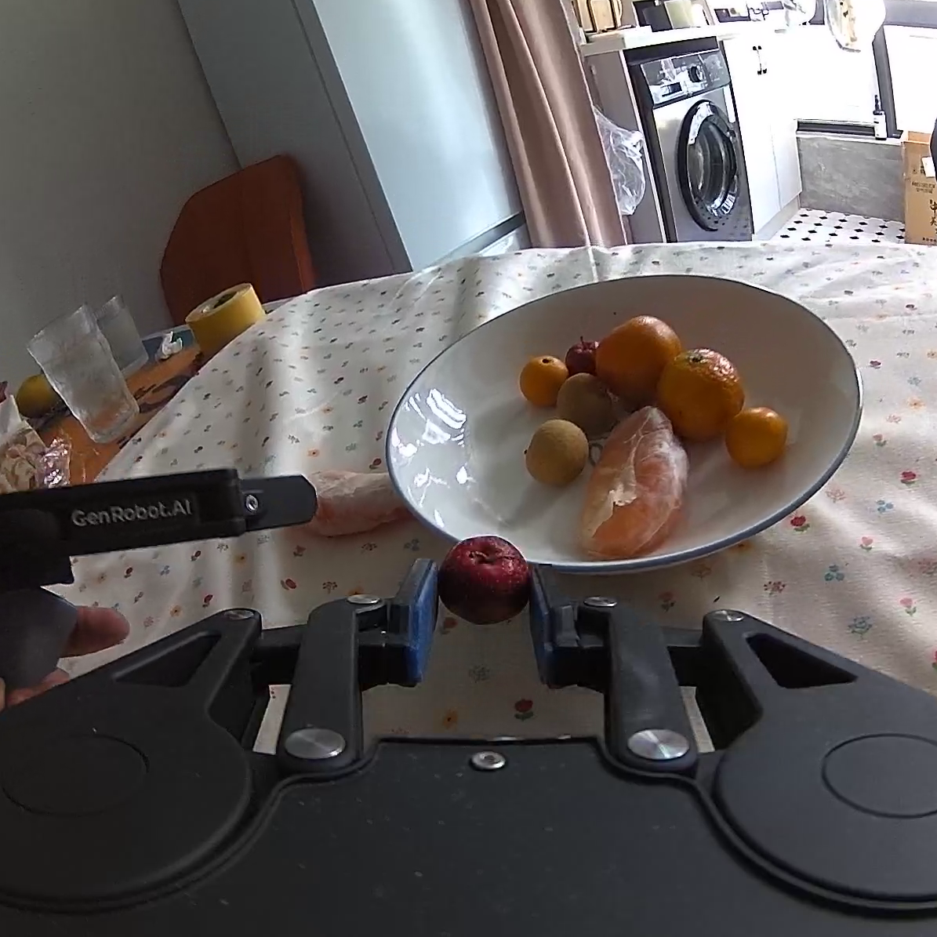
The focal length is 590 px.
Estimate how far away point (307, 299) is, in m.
0.598
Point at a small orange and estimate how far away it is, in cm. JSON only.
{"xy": [755, 439], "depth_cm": 21.3}
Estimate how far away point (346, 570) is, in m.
0.252
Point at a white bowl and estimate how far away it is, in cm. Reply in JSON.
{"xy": [459, 432], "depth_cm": 28.0}
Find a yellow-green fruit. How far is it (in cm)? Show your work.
Position in the image: (555, 457)
Edge pixels: (542, 482), (572, 424)
Span in the image = √((572 − 542)² + (482 − 424)²) = 65 px
Actual span ≈ 2.8 cm
Depth = focal length × actual span / span in the image = 590 × 2.8 / 65 = 25.4 cm
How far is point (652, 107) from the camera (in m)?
1.385
